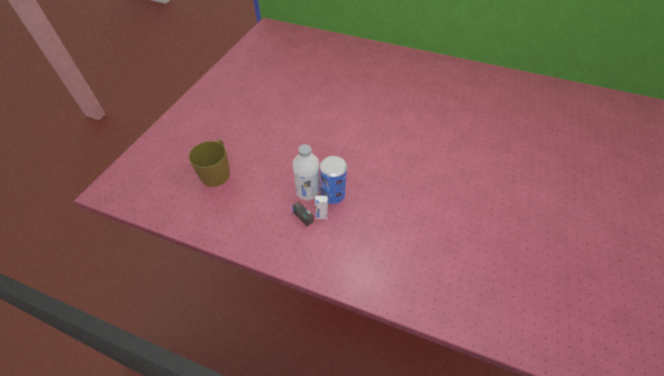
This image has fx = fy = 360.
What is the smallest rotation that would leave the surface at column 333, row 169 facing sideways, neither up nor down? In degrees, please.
89
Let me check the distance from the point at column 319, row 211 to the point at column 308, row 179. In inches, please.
3.3
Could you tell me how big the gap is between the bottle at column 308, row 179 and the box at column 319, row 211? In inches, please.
1.8
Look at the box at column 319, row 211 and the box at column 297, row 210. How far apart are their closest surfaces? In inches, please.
0.4
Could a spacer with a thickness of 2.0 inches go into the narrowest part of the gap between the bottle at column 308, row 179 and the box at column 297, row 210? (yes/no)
no
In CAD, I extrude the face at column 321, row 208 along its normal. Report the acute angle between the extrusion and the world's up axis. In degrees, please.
90
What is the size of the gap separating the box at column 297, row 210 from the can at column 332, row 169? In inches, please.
2.4
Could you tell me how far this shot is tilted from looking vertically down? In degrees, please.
39
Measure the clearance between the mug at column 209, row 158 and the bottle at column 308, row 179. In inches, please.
7.3
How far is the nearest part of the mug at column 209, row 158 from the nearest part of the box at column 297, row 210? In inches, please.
8.3
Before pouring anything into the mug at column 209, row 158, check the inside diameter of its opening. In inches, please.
3.6
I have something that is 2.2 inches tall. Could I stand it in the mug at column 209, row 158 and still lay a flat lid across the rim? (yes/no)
yes
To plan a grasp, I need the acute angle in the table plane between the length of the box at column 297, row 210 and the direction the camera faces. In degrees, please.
42
